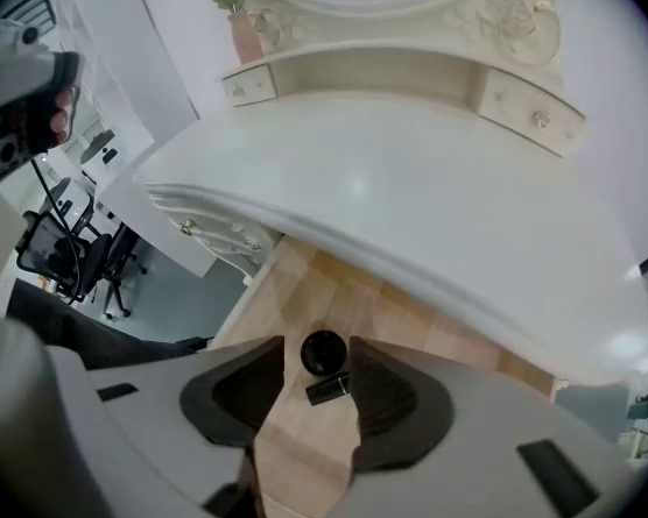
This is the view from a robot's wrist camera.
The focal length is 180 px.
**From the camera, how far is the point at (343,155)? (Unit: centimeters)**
Its depth is about 12.9 centimeters.

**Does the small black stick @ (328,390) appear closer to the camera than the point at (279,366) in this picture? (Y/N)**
N.

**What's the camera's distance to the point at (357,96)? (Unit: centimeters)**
Around 21.0 centimeters.

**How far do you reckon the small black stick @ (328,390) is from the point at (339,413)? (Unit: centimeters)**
About 3.1 centimeters, straight-line.

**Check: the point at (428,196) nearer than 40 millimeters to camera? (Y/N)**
N.

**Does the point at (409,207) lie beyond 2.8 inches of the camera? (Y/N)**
Y.

